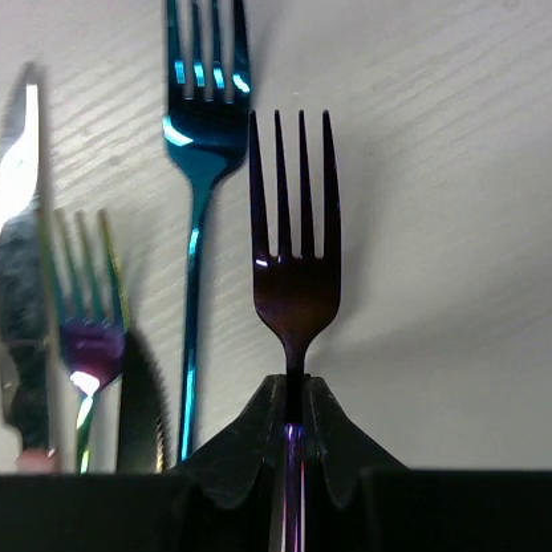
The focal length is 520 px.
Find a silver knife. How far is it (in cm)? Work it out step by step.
Pixel: (16, 236)
Edge pixels: (14, 88), (21, 444)
Apparent span = √((21 - 14)² + (444 - 88)²) = 356 px
True span ≈ 11.2 cm
Depth = focal length · true span / apparent span = 520 · 11.2 / 356 = 16.4 cm
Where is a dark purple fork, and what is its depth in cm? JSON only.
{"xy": [296, 287], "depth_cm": 13.4}
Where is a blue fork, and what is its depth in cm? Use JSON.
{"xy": [206, 130], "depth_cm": 14.2}
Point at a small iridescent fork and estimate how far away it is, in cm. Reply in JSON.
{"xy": [93, 331], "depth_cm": 16.2}
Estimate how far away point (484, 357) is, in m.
0.157
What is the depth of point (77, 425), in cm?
17.4
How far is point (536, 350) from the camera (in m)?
0.155
